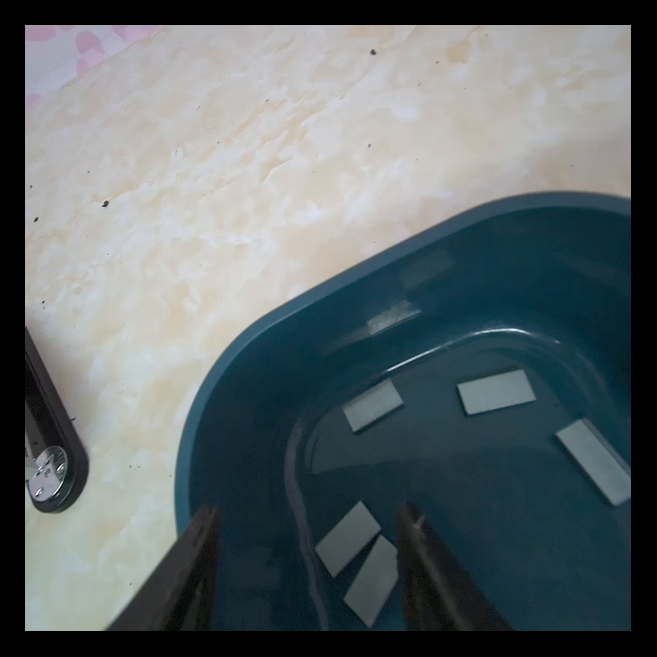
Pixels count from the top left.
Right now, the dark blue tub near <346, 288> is 6.7 cm from the gripper tips.
